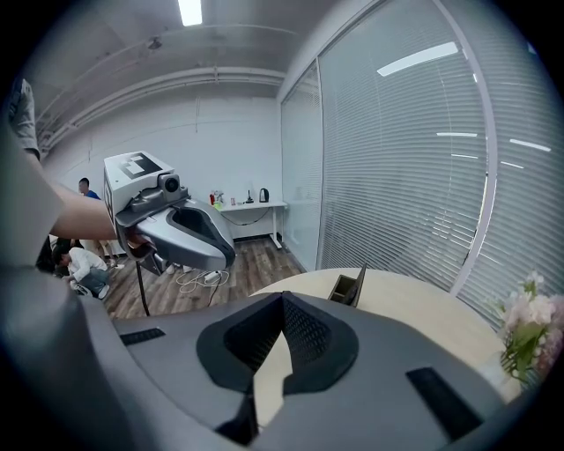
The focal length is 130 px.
Which is closest to the camera between the point at column 249, row 129 and the point at column 309, row 227? Answer: the point at column 309, row 227
Which is closest to the camera between the point at column 350, row 126 and the point at column 208, row 200? Answer: the point at column 350, row 126
Which is closest to the camera between the point at column 394, row 144 and the point at column 260, row 162? Answer: the point at column 394, row 144
From this vantage point, how far off is the point at column 285, row 120, in feet? Answer: 5.4 feet
I'd like to know the distance between the point at column 260, row 162 and the point at column 249, row 129. Give it in feet. Answer: 1.9 feet
So how far is the point at column 208, row 200 from the point at column 394, row 144, in feet? Answer: 7.3 feet
If you measured straight from the point at column 350, row 126 to the point at column 285, row 120 with a ruler, what would you get, in feet? Answer: 4.4 feet
